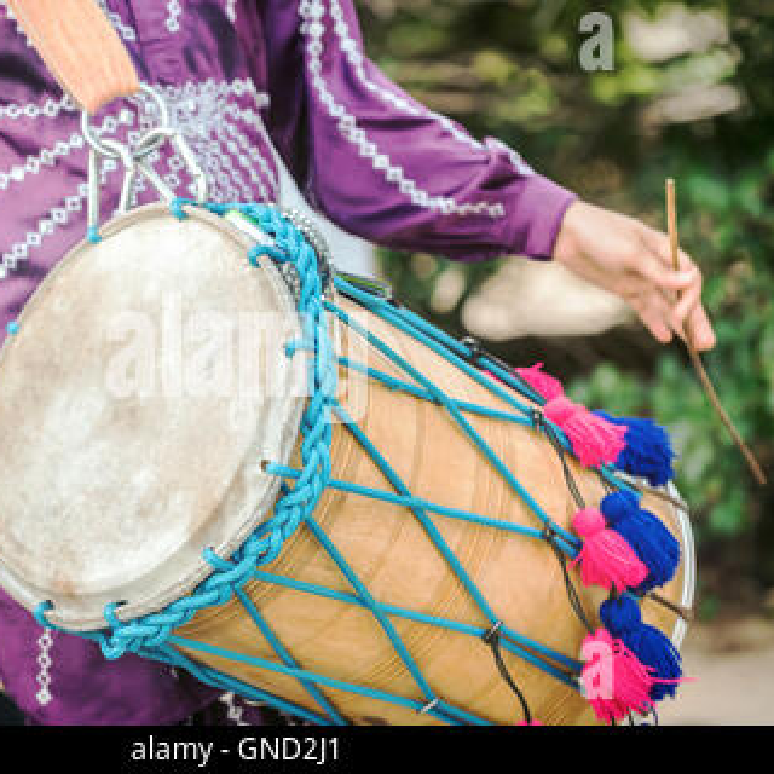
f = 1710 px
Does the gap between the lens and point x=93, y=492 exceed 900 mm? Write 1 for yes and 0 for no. 1
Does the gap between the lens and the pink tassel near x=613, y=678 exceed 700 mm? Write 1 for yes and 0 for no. 1
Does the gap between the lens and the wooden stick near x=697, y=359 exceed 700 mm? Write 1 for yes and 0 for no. 1
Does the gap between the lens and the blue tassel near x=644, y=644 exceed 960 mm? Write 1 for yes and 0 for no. 1
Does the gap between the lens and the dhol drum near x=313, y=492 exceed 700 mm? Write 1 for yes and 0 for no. 1
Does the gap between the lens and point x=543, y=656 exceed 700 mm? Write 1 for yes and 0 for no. 1
